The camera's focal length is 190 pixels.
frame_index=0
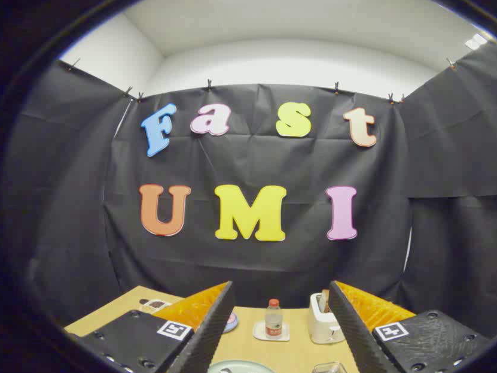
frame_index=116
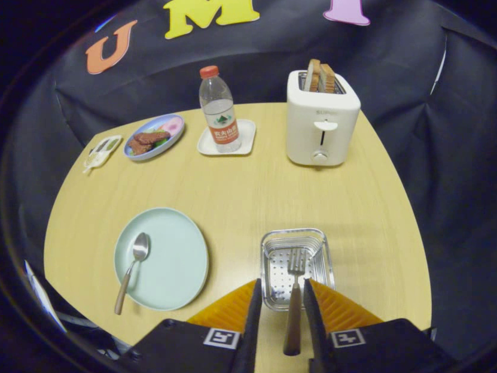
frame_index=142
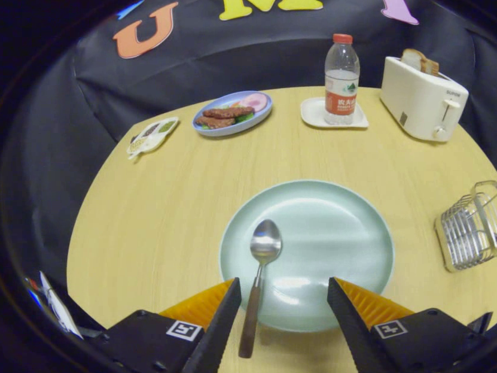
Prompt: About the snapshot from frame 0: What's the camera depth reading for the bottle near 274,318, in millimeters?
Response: 469

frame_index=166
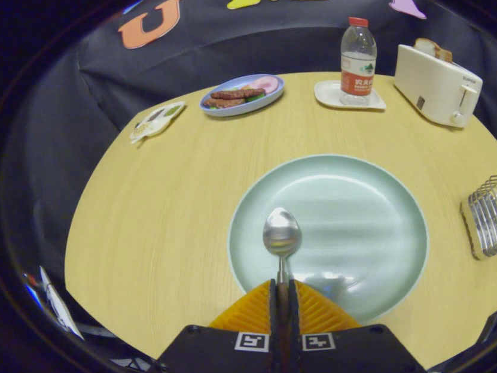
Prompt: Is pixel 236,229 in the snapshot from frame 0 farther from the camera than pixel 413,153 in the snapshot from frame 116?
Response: yes

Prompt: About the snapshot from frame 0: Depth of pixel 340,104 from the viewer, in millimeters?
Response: 1035

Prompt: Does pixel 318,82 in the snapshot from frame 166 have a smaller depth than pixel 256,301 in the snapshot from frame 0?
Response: yes

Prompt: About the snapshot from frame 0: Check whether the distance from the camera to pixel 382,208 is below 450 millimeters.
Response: no

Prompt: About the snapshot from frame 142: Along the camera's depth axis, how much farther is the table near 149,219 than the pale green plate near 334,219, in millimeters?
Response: 98

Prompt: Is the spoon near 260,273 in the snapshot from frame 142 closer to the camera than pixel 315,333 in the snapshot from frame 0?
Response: yes

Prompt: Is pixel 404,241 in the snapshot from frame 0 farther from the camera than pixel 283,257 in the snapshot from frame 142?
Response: yes

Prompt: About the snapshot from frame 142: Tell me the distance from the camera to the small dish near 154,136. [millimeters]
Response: 494

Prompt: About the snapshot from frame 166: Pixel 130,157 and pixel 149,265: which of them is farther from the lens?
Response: pixel 130,157

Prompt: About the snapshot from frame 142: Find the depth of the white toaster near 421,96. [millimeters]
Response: 196

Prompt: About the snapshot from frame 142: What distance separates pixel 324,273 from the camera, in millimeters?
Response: 189

